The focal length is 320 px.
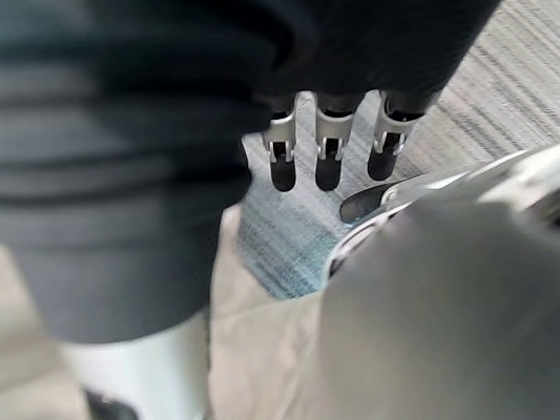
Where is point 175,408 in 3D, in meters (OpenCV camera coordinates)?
(-0.025, 0.047, 0.073)

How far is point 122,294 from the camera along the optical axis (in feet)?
0.200

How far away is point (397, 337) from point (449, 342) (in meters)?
0.018

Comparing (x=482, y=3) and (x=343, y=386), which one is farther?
(x=343, y=386)

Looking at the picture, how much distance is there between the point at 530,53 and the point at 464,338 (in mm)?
628

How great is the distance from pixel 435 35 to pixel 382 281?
3.69 inches

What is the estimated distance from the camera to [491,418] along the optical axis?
8.1 centimetres

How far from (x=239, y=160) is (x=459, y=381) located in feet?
0.298

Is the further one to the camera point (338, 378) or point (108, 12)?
point (338, 378)

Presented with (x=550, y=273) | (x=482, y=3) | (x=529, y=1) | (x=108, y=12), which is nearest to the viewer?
(x=108, y=12)

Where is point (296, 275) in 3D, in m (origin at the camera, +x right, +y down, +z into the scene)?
(0.031, 0.121, 0.577)

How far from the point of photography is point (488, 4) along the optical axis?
72 mm

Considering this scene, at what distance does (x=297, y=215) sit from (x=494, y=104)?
0.376 m

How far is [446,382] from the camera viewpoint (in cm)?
9.3

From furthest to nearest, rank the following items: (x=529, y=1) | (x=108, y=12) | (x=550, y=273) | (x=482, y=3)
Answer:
(x=529, y=1)
(x=550, y=273)
(x=482, y=3)
(x=108, y=12)

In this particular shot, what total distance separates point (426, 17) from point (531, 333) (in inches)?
3.57

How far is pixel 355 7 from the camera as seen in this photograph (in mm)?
68

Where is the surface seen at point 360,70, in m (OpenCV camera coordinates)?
(0.022, -0.037, 0.086)

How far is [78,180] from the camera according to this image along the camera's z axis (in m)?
0.052

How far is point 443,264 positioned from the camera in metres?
0.124

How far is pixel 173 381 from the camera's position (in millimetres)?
71

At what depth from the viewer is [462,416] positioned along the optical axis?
3.35 inches
